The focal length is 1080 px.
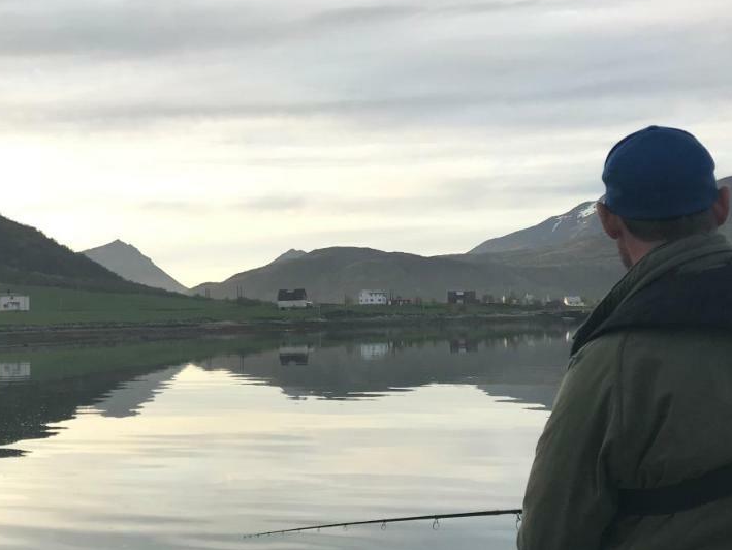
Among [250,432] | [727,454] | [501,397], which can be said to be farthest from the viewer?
[501,397]

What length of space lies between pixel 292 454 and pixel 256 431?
3.51m

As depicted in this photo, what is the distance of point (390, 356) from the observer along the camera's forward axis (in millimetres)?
58050

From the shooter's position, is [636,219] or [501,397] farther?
[501,397]

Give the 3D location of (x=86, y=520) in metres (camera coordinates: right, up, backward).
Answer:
(-3.48, -3.05, -13.20)

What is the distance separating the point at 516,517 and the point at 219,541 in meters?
3.30

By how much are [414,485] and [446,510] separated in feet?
5.94

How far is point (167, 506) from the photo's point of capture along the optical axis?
14.1 m

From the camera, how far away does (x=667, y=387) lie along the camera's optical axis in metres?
2.59

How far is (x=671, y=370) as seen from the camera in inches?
102

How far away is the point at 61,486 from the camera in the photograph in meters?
15.8

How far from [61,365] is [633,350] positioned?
48378 millimetres

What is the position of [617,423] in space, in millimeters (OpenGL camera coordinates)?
(605, -357, -2640)

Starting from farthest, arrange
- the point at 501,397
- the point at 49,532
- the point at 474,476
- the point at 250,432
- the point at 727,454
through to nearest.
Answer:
the point at 501,397 > the point at 250,432 > the point at 474,476 > the point at 49,532 > the point at 727,454

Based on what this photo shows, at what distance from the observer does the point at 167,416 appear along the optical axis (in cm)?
2549

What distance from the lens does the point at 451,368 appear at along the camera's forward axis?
150 feet

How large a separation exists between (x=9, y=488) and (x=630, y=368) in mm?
14588

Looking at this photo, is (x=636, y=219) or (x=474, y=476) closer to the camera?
(x=636, y=219)

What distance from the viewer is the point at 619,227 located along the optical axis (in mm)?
3023

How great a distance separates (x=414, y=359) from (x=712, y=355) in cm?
5217

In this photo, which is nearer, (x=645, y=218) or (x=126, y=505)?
(x=645, y=218)

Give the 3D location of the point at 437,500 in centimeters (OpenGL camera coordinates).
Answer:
(97, -308, -1479)

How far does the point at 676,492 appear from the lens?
8.61 feet
